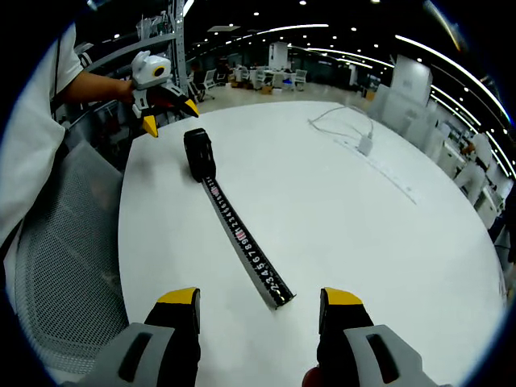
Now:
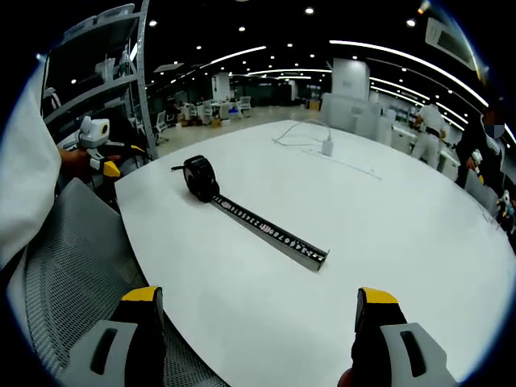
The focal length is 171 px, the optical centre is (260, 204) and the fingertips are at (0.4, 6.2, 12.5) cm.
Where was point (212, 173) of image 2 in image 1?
[208, 151]
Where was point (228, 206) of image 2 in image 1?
[216, 194]
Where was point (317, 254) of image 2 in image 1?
[282, 292]
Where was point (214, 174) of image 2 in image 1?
[211, 151]
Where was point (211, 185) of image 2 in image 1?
[208, 163]
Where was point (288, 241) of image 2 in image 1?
[257, 261]
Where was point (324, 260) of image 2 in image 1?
[287, 302]
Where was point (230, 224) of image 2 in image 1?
[210, 216]
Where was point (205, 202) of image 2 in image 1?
[198, 182]
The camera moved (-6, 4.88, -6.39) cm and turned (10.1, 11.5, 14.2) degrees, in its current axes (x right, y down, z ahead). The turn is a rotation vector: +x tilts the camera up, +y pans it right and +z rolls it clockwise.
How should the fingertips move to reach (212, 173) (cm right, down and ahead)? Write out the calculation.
In image 1: (208, 151)
Lens distortion: small
With the camera's turn undone = (208, 151) rotated by (-10.1, -11.5, -14.2) degrees = (161, 198)
Shift in x = 161 − 212 = -51 px
Pixels from centre = 161 − 260 = -99 px
Depth = (focal length × move right − pixels from centre × move ahead) / shift = (171 × (-6) − (-99) × (-6.39)) / (-51) = (-1026 − 632.61) / (-51) = -1658.61 / (-51) = 32.5 cm
Right of the camera ≈ -9.4 cm
Down from the camera ≈ -6.1 cm
From the fingertips = (right, down, depth) − fingertips = (-9.4, -6.1, 32.5) − (0.4, 6.2, 12.5) = (-9.8, -12.3, 20.0) cm
Would the fingertips close on that exact spot? no
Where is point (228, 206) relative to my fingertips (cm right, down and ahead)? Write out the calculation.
In image 1: (216, 194)
Lens distortion: small
With the camera's turn undone = (216, 194) rotated by (-10.1, -11.5, -14.2) degrees = (179, 241)
Shift in x = 179 − 228 = -49 px
Pixels from centre = 179 − 260 = -81 px
Depth = (focal length × move right − pixels from centre × move ahead) / shift = (171 × (-6) − (-81) × (-6.39)) / (-49) = (-1026 − 517.59) / (-49) = -1543.59 / (-49) = 31.5 cm
Right of the camera = (x − centre x) × depth / focal length = (228 − 260) × 31.5 / 171 = -5.9 cm
Down from the camera = (y − centre y) × depth / focal length = (206 − 204) × 31.5 / 171 = 0.4 cm
From the fingertips = (right, down, depth) − fingertips = (-5.9, 0.4, 31.5) − (0.4, 6.2, 12.5) = (-6.3, -5.8, 19.0) cm
Would the fingertips close on that exact spot? no
